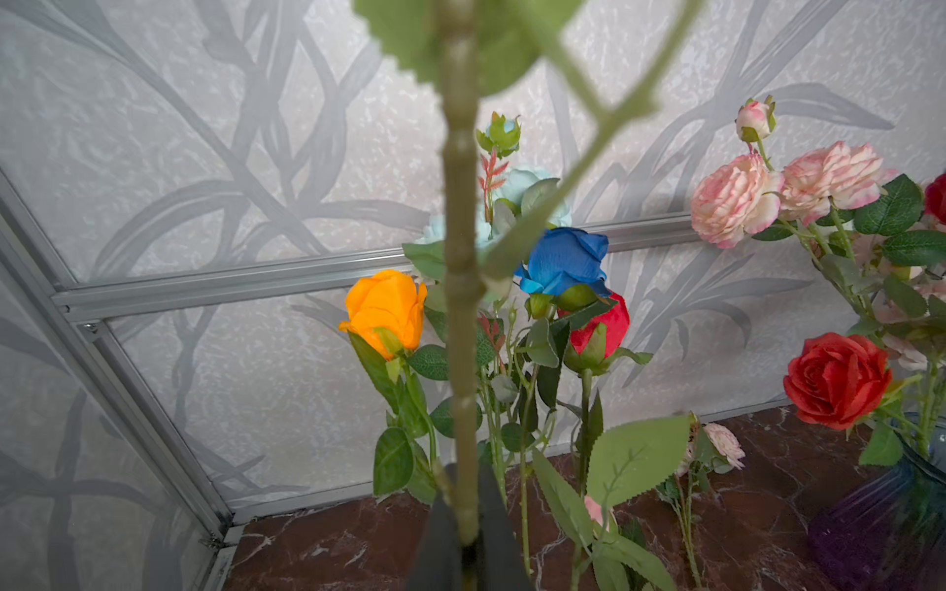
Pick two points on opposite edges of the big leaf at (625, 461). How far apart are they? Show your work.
True size ≈ 5.7 cm
Endpoints: (588, 477), (688, 436)
Apparent size = √((688 − 588)² + (477 − 436)²) = 108 px
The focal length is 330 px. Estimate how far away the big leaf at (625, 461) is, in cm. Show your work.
Depth = focal length × true size / apparent size = 330 × 5.7 / 108 = 17.4 cm
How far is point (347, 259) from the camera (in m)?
0.399
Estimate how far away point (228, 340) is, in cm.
43.9
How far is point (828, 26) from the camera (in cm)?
39.0
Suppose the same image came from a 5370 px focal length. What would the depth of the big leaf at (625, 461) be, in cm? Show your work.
Depth = focal length × true size / apparent size = 5370 × 5.7 / 108 = 283.4 cm
